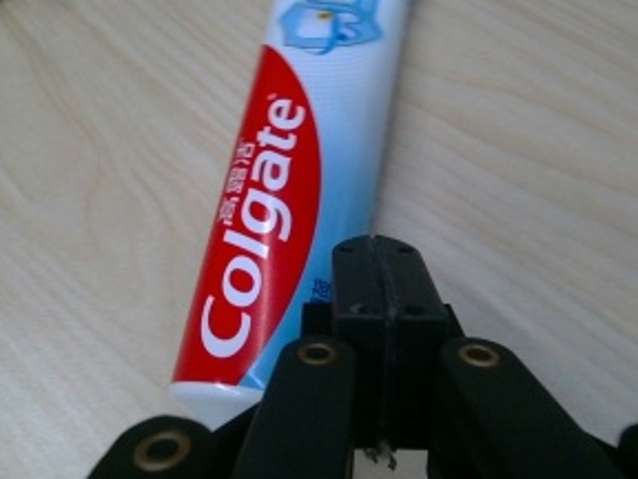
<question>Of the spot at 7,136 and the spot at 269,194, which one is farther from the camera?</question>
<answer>The spot at 7,136.</answer>
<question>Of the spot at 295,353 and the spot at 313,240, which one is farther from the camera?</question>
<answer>The spot at 313,240.</answer>
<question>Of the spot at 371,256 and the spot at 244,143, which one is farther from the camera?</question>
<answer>The spot at 244,143.</answer>
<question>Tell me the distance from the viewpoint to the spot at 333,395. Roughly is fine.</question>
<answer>6 centimetres.</answer>
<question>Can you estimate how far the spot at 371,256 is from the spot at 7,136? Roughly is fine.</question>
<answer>15 centimetres.</answer>
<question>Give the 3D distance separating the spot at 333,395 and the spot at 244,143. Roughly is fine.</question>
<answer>9 centimetres.</answer>
